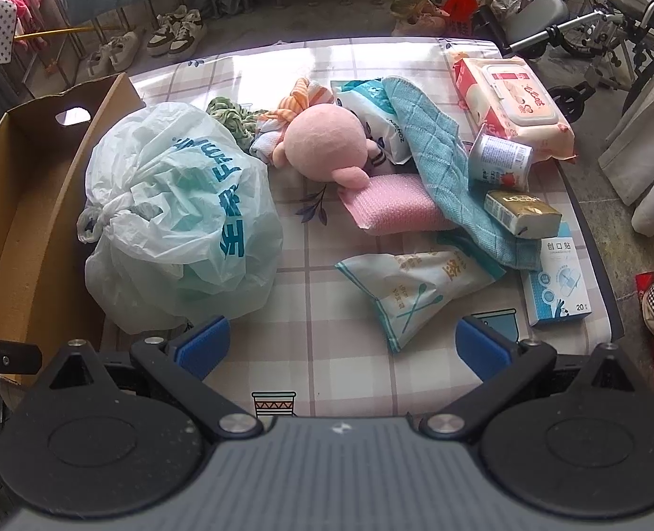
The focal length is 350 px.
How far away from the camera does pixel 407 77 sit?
0.444 m

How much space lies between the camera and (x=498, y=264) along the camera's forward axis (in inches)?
13.00

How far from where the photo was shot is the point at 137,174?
10.68 inches

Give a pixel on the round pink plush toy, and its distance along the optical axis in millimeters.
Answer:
(327, 140), 337 millimeters

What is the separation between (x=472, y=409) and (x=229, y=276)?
241 millimetres

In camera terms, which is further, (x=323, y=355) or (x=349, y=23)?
(x=349, y=23)

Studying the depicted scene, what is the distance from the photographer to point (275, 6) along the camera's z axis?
4.033 feet

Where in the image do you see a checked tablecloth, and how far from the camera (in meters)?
(337, 351), 0.320 meters

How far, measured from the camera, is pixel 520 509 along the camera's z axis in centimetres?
3.6

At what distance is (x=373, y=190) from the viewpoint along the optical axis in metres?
0.342

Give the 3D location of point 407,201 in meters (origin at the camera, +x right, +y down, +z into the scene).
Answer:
(0.075, -0.060, 0.323)

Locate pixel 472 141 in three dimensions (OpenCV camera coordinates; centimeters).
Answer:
(18.4, -15.6, 40.4)

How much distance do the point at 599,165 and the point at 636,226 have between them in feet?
0.862

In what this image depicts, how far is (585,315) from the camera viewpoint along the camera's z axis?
0.313 m

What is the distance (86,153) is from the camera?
1.058ft

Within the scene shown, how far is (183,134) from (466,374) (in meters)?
0.352

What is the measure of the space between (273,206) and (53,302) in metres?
0.253

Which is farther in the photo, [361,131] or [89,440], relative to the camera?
[361,131]

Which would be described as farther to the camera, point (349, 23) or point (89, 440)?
point (349, 23)

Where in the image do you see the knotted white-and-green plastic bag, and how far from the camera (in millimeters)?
[181, 213], 256 millimeters
